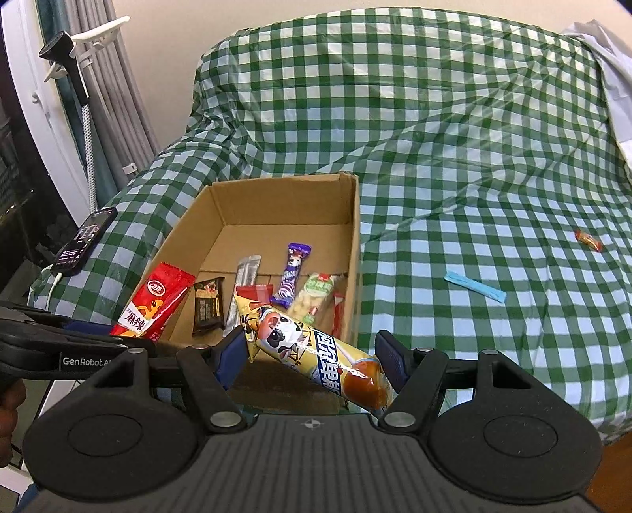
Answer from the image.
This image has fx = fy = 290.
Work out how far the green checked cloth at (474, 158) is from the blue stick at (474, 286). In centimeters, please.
33.8 cm
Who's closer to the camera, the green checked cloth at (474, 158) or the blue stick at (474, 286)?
the blue stick
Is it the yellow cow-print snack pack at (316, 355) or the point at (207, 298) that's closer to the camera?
the yellow cow-print snack pack at (316, 355)
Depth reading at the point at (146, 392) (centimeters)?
6.2 cm
